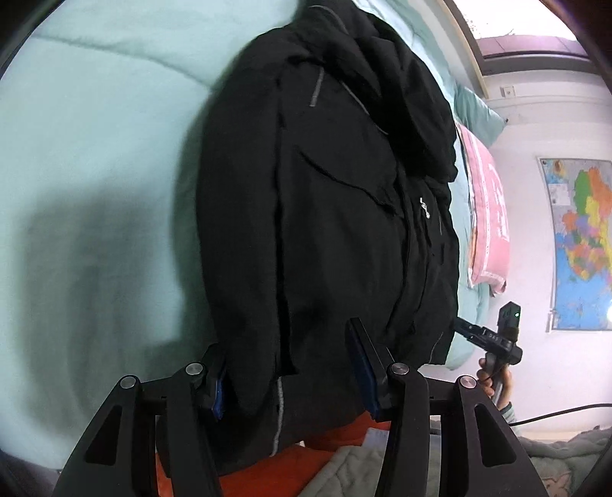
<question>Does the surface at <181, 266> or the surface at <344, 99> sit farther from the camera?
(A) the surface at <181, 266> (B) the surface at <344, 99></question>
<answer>(B)</answer>
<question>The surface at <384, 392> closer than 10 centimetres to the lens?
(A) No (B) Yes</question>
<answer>(B)</answer>
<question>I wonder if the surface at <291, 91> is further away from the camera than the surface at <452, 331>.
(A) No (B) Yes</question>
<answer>(A)</answer>
